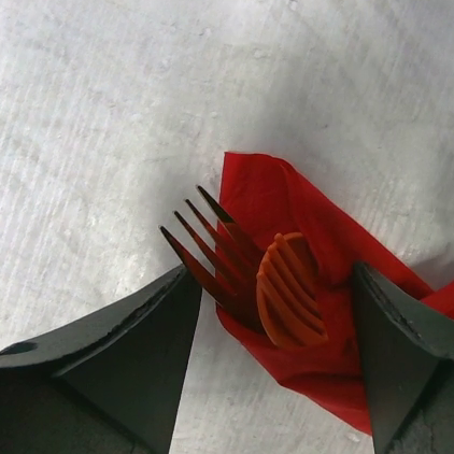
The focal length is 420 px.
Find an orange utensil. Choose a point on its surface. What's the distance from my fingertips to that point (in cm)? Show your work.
Where the fingertips would meet: pixel (276, 269), depth ≈ 14.9 cm
Orange utensil: pixel (286, 275), depth ≈ 13.6 cm
Forward = object depth - fingertip depth = 13.6 - 14.9 = -1.3 cm
Right of the fingertips ≈ 0.4 cm
Down from the fingertips ≈ 0.0 cm
Straight-line distance = √(forward² + right² + down²) = √((-1.3)² + 0.4² + 0.0²) = 1.4 cm
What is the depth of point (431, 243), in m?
0.16
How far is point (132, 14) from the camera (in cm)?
13.6
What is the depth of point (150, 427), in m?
0.10
